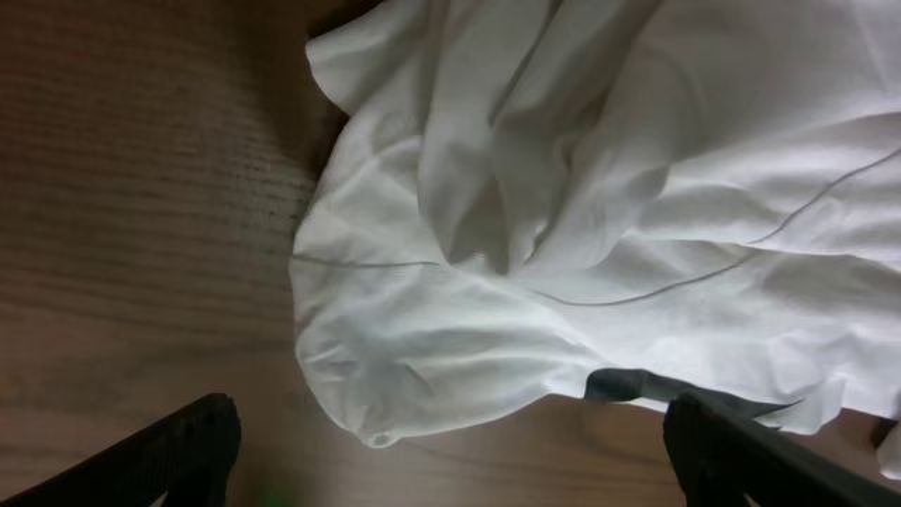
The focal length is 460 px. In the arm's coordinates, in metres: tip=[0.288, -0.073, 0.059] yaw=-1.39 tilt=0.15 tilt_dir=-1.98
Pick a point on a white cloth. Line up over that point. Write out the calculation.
White cloth: pixel (608, 202)
Spot straight below the gripper: (432, 302)
Error right in the picture ≈ 0.028 m
Error up in the picture ≈ 0.045 m
Picture right, in the arm's axes = (cos(yaw), sin(yaw)) = (cos(-1.39), sin(-1.39)) = (0.180, -0.984)
Picture up, in the arm's axes = (-sin(yaw), cos(yaw)) = (0.984, 0.180)
Move = error right * picture right + error up * picture up = 0.028 * (0.180, -0.984) + 0.045 * (0.984, 0.180) = (0.049, -0.019) m
Goal = tip + move = (0.288, -0.073) + (0.049, -0.019) = (0.337, -0.092) m
Distance to move = sqrt(0.049^2 + (-0.019)^2) = 0.053 m
Lined up already (within 0.02 m)? 0.053 >= 0.02, so no
